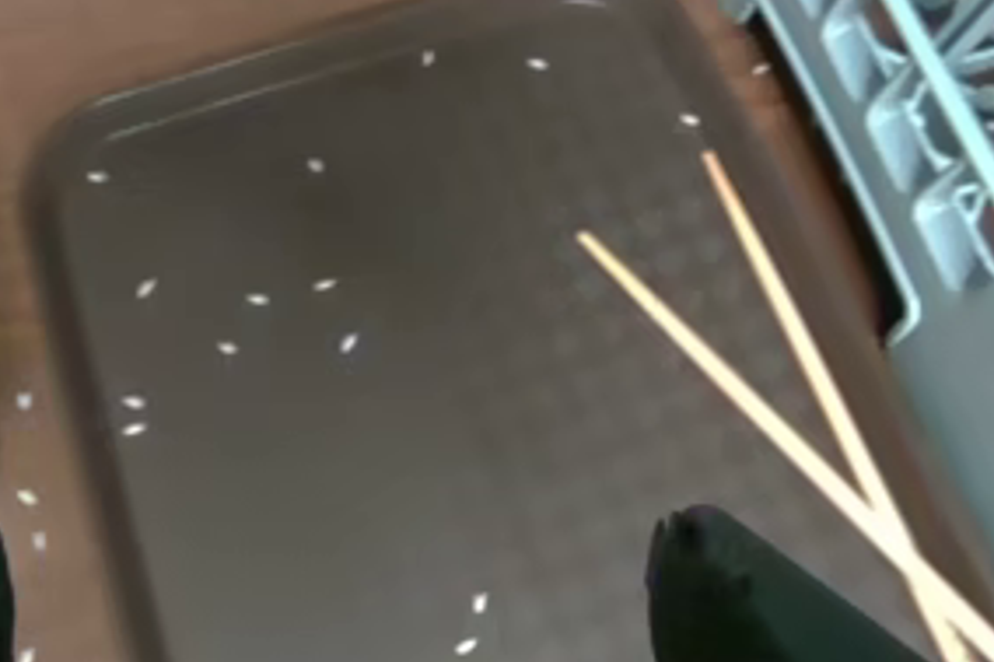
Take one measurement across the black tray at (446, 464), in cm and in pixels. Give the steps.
True size: about 26.8 cm
Opposite edges: (110, 533), (770, 323)
Size in the image = sqrt((770 - 110)^2 + (533 - 323)^2) = 693 px
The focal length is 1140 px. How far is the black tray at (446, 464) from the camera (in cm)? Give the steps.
Depth = focal length * true size / size in the image = 1140 * 26.8 / 693 = 44.1 cm
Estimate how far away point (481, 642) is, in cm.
40.3
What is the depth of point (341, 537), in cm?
41.9
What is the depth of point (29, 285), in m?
0.465
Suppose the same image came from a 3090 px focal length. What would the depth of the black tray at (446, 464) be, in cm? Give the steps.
Depth = focal length * true size / size in the image = 3090 * 26.8 / 693 = 119.5 cm
